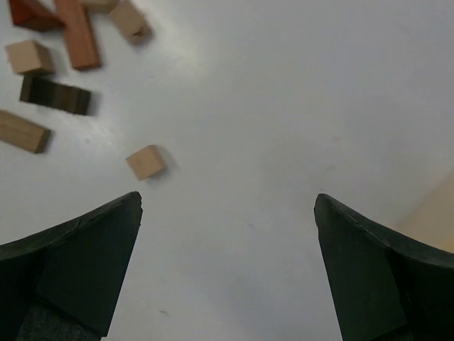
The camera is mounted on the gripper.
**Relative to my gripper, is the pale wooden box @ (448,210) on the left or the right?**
The answer is right.

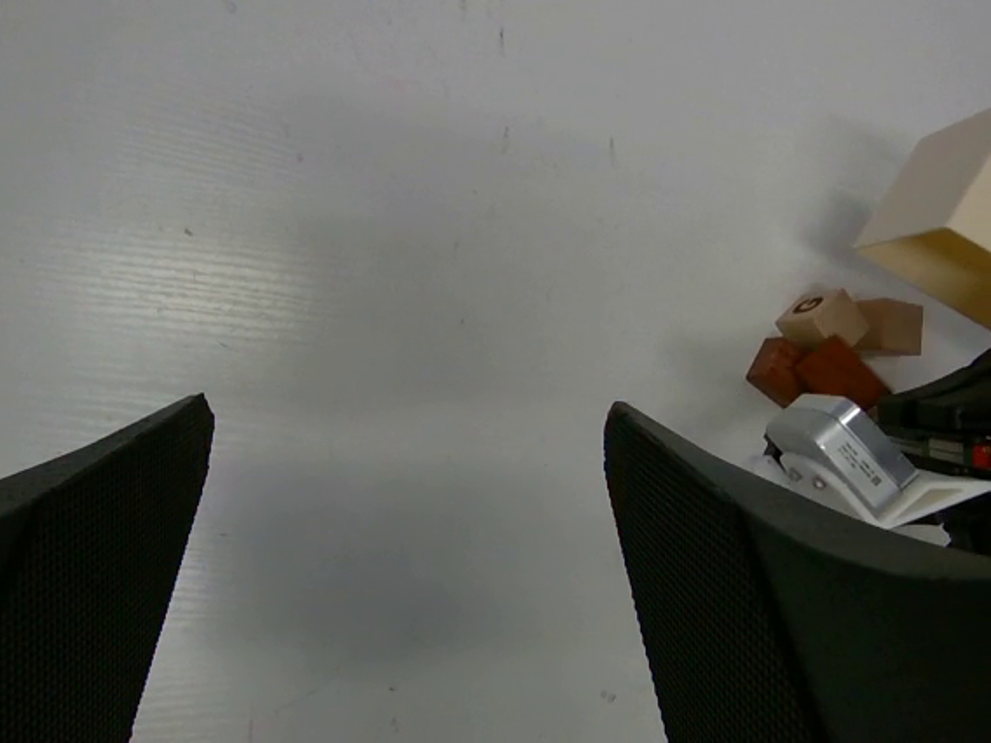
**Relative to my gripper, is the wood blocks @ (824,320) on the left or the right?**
The answer is right.

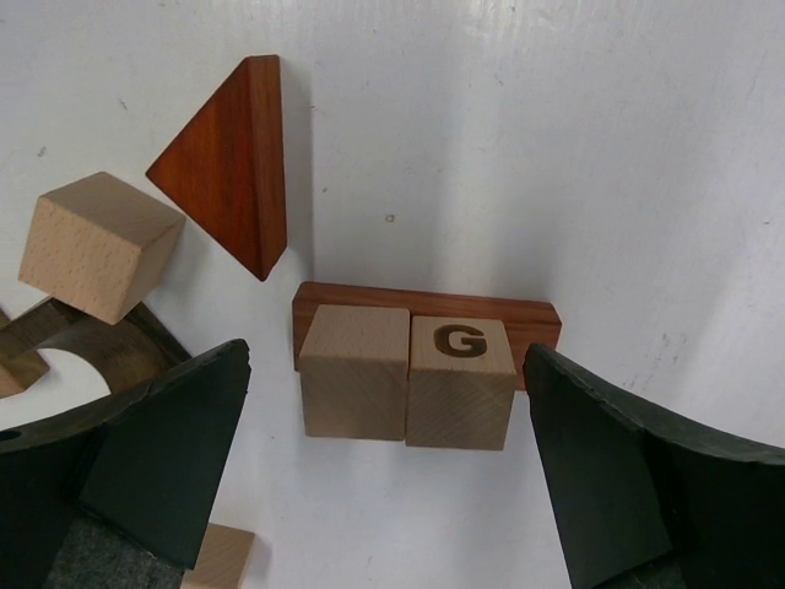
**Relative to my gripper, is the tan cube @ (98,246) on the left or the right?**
The answer is left.

